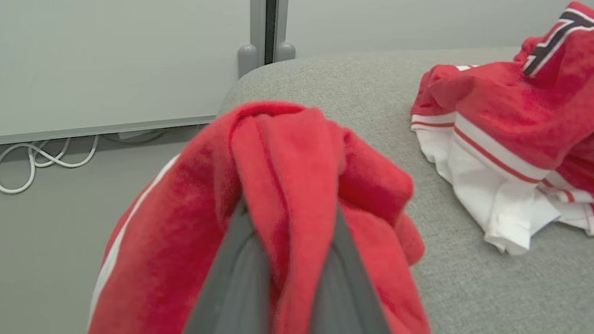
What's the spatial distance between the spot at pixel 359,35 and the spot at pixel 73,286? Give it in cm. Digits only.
70.2

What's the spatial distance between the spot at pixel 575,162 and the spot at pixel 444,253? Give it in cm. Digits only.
10.0

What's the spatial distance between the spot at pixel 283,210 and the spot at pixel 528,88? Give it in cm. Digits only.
22.2

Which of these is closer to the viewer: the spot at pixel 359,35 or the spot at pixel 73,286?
spot at pixel 73,286

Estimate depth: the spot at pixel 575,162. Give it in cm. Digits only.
23.1

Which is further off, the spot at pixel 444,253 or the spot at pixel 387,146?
spot at pixel 387,146

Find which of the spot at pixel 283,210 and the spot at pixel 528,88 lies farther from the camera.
spot at pixel 528,88

